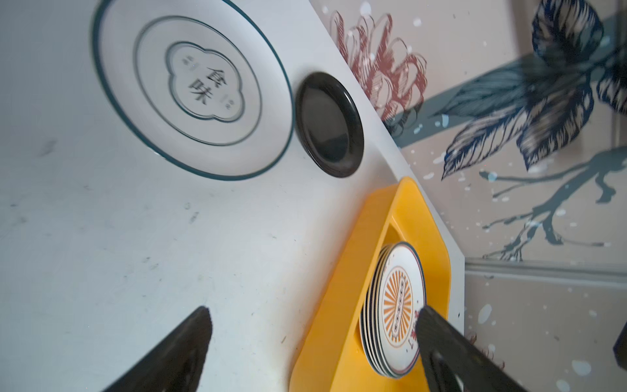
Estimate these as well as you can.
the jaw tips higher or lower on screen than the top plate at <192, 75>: lower
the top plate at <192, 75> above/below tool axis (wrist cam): 86 millimeters up
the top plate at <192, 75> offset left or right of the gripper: 116 millimeters to the left
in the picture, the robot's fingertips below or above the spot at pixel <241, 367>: above
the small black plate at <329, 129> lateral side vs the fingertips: right
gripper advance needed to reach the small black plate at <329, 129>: 283 millimeters
